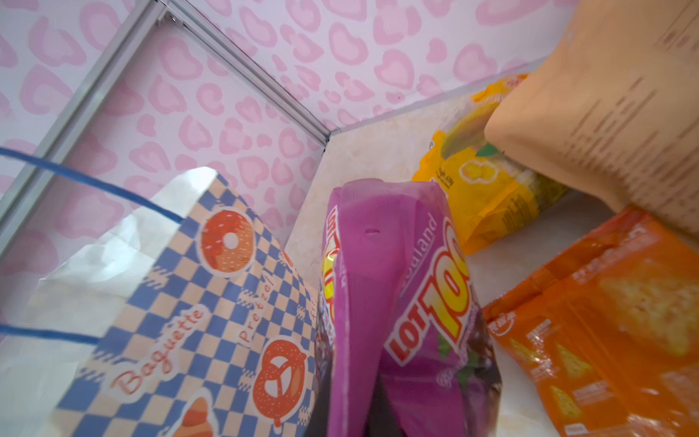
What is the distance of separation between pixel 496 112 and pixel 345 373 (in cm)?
24.6

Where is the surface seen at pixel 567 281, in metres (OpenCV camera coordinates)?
(0.153, 0.042, 0.178)

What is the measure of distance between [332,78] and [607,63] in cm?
43.3

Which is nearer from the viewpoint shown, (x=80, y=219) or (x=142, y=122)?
(x=80, y=219)

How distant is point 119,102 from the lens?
0.448 meters

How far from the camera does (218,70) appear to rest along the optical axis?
1.781 ft

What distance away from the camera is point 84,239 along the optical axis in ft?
1.417

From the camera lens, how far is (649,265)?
147 mm

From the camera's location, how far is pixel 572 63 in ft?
0.607

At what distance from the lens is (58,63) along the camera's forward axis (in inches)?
15.79

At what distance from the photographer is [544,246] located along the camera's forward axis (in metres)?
0.230

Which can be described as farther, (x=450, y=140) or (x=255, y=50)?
(x=255, y=50)

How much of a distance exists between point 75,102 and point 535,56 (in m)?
0.665

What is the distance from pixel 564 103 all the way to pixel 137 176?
62.1 centimetres

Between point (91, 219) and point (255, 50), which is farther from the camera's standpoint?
point (255, 50)

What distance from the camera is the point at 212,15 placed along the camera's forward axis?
0.483m

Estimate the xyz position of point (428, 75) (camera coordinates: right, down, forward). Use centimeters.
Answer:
(13.0, -21.8, 41.6)

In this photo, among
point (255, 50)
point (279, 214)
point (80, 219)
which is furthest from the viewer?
point (279, 214)

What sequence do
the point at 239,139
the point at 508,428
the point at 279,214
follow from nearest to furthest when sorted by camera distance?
the point at 508,428
the point at 239,139
the point at 279,214

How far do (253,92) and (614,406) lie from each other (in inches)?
27.20

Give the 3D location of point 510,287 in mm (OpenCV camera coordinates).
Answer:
(150, 60, 235)

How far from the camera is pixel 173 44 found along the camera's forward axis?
0.490 m

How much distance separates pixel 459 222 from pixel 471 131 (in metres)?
0.092
